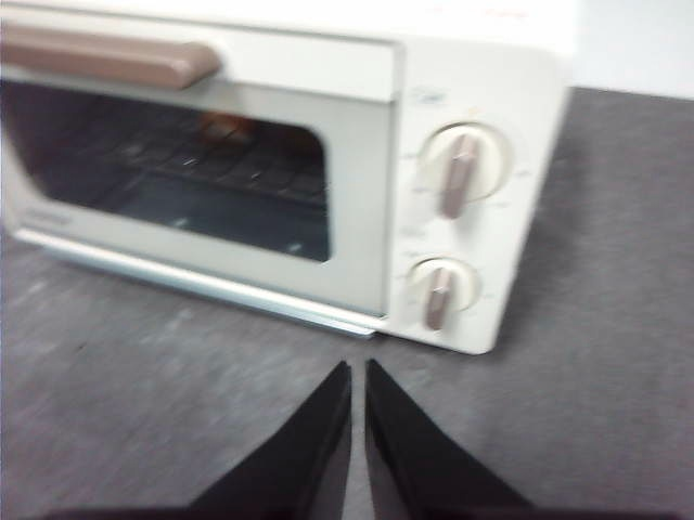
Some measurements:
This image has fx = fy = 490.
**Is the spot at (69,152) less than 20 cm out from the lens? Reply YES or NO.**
NO

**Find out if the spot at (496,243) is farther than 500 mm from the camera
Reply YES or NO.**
NO

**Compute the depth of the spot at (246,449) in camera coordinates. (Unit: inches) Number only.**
11.0

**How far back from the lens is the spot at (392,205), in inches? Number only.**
9.4

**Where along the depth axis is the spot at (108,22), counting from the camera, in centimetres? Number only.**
22.0

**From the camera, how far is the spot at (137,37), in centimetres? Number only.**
21.9

